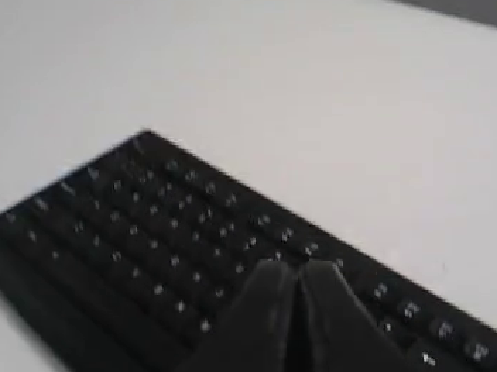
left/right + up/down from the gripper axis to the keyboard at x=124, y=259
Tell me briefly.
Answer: Move 87 millimetres left and 115 millimetres down.
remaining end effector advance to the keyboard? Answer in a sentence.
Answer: Depth-wise, along the approach, the keyboard lies in front of the fingers by 239 millimetres.
